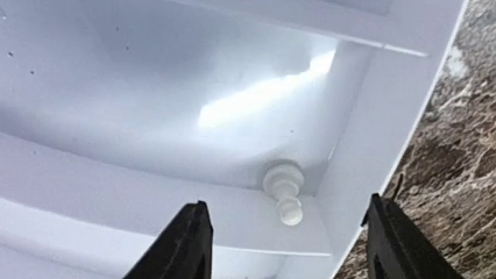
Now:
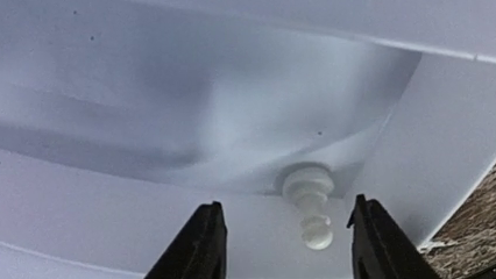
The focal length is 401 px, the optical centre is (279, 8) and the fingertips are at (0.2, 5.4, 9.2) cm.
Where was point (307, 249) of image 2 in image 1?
[284, 226]
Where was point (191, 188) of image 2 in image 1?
[188, 181]
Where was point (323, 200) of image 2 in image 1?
[295, 189]
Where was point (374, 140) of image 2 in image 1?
[334, 143]
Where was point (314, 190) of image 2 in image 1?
[289, 179]
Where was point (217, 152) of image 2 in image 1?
[211, 147]
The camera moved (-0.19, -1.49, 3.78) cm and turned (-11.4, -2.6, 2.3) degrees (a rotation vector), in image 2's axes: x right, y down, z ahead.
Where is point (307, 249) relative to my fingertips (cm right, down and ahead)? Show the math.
In image 1: (284, 226)
Lens distortion: large, but it has little effect on this depth
Corrected for the turn = (284, 226) rotated by (11.4, 2.6, -2.3) degrees = (308, 131)
Parallax in y = 131 − 249 = -118 px
Pixels from centre = 131 − 8 = 123 px
Depth = (focal length × move down − pixels from centre × move ahead) ÷ parallax = (401 × (-1.49) − 123 × 3.78) ÷ (-118) = (-597.49 − 464.94) ÷ (-118) = -1062.43 ÷ (-118) = 9.0 cm
Right of the camera ≈ 0.7 cm
Down from the camera ≈ 6.2 cm
Offset = (right, down, depth) − fingertips = (0.7, 6.2, 9.0) − (0.2, 5.4, 9.2) = (0.5, 0.8, -0.2) cm
If I closed now, would that point be between the fingertips? yes
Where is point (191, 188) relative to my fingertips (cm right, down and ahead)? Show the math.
In image 1: (188, 181)
Lens distortion: large, but it has little effect on this depth
Corrected for the turn = (188, 181) rotated by (11.4, 2.6, -2.3) degrees = (217, 95)
Parallax in y = 95 − 188 = -93 px
Pixels from centre = 95 − 8 = 87 px
Depth = (focal length × move down − pixels from centre × move ahead) ÷ parallax = (401 × (-1.49) − 87 × 3.78) ÷ (-93) = (-597.49 − 328.86) ÷ (-93) = -926.35 ÷ (-93) = 10.0 cm
Right of the camera ≈ -2.4 cm
Down from the camera ≈ 4.9 cm
Offset = (right, down, depth) − fingertips = (-2.4, 4.9, 10.0) − (0.2, 5.4, 9.2) = (-2.6, -0.5, 0.8) cm
If I closed now, would that point be between the fingertips? maybe
